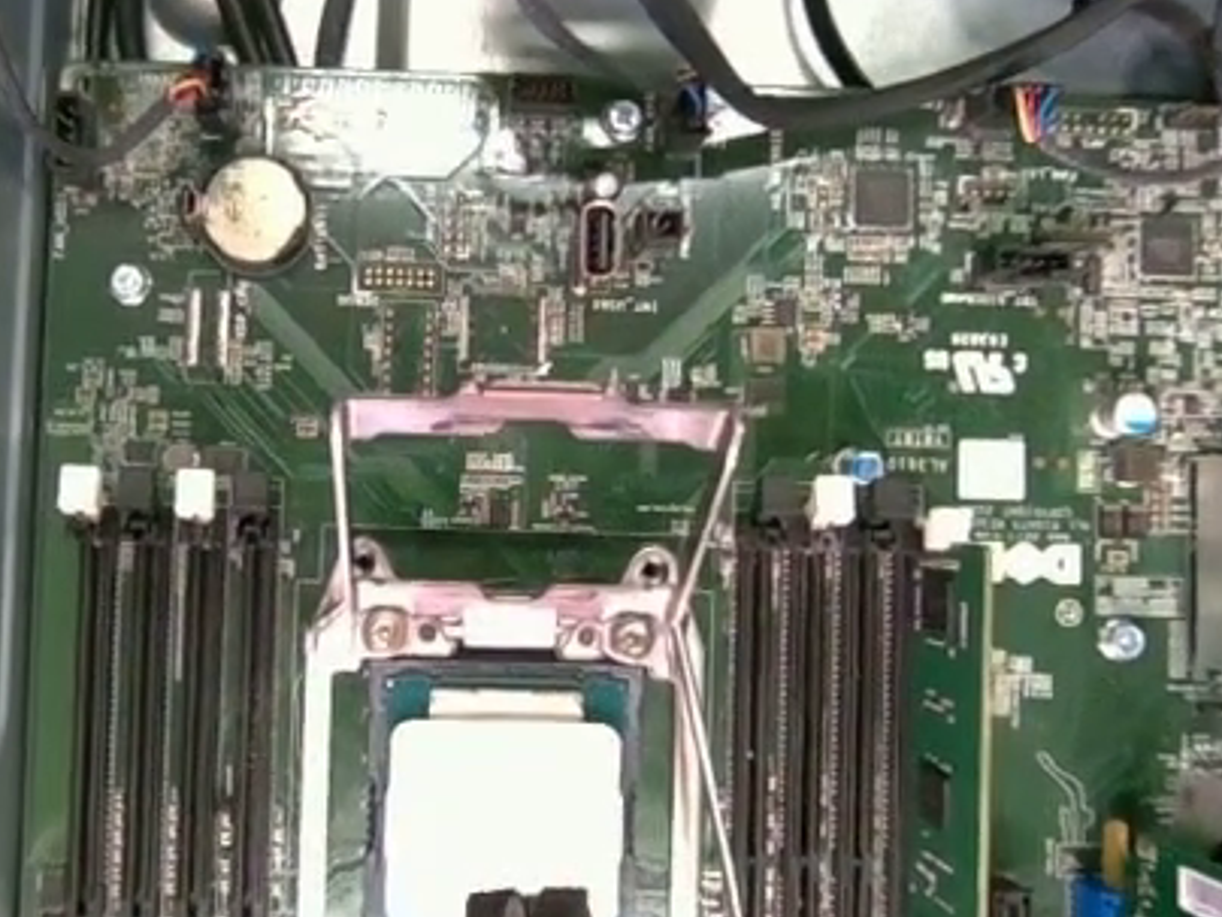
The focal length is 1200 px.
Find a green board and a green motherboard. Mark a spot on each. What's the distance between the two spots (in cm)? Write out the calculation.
Green board: at (905, 295), depth ≈ 23.7 cm
Green motherboard: at (491, 410), depth ≈ 22.9 cm
Difference in the image plane ≈ 8.5 cm
Depth difference = 23.7 - 22.9 = 0.8 cm
Distance = √(difference in the image plane² + depth difference²) = √(8.5² + 0.8²) = 8.5 cm
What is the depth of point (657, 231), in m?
0.230
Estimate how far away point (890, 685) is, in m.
0.228
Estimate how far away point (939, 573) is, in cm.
21.6
